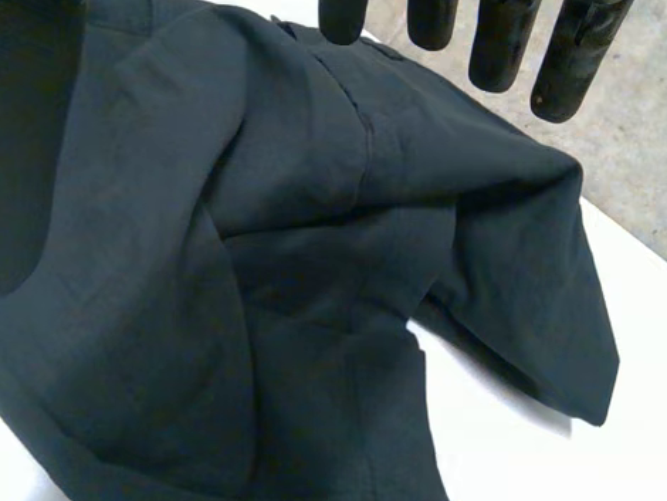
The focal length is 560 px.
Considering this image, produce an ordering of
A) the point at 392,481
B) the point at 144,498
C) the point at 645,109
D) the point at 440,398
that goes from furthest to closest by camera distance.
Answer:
the point at 645,109, the point at 440,398, the point at 392,481, the point at 144,498

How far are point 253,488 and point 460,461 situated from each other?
104 mm

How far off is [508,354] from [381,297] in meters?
0.081

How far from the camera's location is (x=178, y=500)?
181mm

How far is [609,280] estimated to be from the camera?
505mm

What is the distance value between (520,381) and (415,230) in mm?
106

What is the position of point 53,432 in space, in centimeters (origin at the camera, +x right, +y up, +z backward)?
(-9.0, -5.8, -17.7)

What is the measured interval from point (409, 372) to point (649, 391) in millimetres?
224

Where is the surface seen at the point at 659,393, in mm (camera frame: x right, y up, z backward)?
(230, -101, -398)

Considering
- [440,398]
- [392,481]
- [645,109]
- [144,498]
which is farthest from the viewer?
[645,109]

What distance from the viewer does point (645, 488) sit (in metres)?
0.311

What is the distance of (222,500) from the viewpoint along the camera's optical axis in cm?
18.8

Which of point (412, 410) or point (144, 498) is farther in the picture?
point (412, 410)

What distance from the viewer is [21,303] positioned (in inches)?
7.54

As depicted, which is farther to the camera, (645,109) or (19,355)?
(645,109)

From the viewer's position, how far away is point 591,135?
2.103 ft

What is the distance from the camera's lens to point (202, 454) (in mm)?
193

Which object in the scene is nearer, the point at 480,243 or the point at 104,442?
the point at 104,442

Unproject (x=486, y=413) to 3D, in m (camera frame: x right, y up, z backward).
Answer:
(0.077, -0.083, -0.286)

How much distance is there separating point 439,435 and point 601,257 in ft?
1.162

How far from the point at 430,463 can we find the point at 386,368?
0.046 meters

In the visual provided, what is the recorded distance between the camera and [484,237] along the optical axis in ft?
1.060

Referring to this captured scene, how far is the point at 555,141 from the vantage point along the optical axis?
66.1 centimetres
